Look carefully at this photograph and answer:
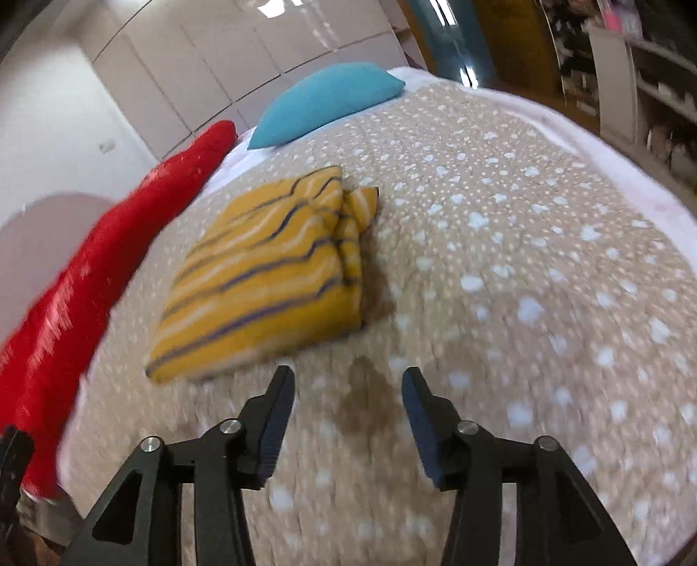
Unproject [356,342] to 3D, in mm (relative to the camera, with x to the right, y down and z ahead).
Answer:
(6, 42, 199)

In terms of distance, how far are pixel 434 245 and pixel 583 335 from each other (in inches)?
5.52

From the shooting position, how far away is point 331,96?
63.5 cm

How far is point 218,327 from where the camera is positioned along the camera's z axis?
174mm

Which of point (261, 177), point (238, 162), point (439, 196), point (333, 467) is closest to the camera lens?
point (333, 467)

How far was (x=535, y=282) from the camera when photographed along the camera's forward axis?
0.545 ft

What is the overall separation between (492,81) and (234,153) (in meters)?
2.799

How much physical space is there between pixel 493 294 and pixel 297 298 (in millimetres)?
130

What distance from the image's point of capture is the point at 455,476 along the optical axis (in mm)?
61

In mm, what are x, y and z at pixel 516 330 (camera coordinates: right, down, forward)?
(105, 29, 153)

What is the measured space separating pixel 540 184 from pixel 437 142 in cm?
17.7

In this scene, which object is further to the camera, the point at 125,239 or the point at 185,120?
the point at 185,120

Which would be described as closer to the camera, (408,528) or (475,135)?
(408,528)

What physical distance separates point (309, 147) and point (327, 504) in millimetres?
600

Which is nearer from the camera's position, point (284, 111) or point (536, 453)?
point (536, 453)

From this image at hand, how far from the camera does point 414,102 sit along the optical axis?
0.525 meters

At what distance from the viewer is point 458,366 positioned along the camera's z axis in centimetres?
15.6

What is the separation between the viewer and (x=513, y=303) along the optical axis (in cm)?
16.6

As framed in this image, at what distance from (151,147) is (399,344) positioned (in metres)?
2.955

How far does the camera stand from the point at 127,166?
170.2cm

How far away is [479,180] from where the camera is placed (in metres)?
0.260

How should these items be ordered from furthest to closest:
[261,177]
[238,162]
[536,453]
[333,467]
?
[238,162]
[261,177]
[333,467]
[536,453]

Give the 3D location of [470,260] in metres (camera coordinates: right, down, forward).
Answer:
(0.094, -0.018, 0.204)
